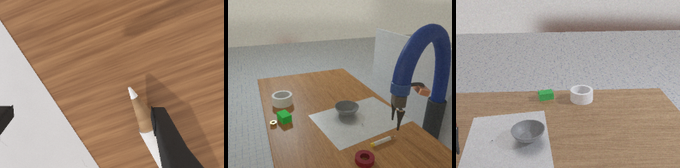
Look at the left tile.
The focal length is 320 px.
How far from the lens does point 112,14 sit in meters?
0.185

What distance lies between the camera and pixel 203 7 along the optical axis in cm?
18.4

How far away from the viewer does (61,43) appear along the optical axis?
0.630 feet

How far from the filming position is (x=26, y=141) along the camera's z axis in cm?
21.4

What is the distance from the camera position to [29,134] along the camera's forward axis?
0.697ft

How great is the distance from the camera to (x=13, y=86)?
201mm

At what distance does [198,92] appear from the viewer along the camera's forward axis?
20.2cm
